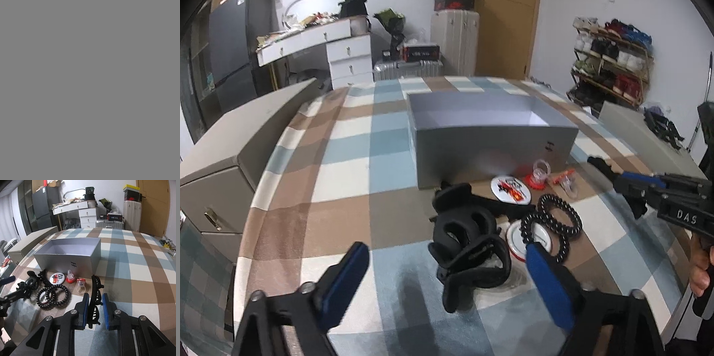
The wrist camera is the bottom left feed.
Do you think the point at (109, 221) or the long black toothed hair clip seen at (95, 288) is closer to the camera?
The long black toothed hair clip seen at (95, 288).

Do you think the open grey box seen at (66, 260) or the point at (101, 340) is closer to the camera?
The point at (101, 340).

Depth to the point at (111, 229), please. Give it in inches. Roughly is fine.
About 19 in.

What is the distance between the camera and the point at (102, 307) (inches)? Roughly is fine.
About 6 in.

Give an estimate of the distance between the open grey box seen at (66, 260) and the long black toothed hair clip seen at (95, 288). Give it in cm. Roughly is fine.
About 10 cm.

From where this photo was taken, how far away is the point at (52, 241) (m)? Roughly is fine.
About 0.28 m.

